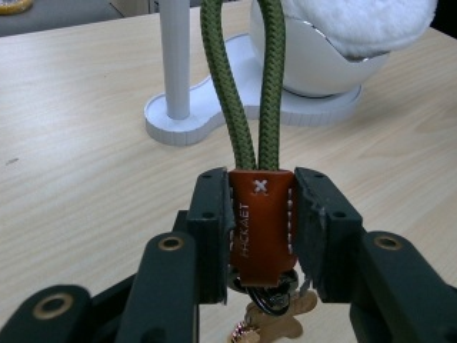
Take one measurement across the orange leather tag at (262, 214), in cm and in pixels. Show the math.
Real size ≈ 3.3 cm
Edges: (262, 170), (264, 286)
Size in pixels = √((264 − 262)² + (286 − 170)²) = 116 px
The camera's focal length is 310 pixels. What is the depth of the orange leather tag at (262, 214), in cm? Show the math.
Depth = focal length × real size ÷ size in pixels = 310 × 3.3 ÷ 116 = 8.8 cm
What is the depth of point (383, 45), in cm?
25.6
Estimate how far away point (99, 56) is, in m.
0.34
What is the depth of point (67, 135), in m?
0.25
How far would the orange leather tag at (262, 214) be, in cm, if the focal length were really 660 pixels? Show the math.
Depth = focal length × real size ÷ size in pixels = 660 × 3.3 ÷ 116 = 18.8 cm
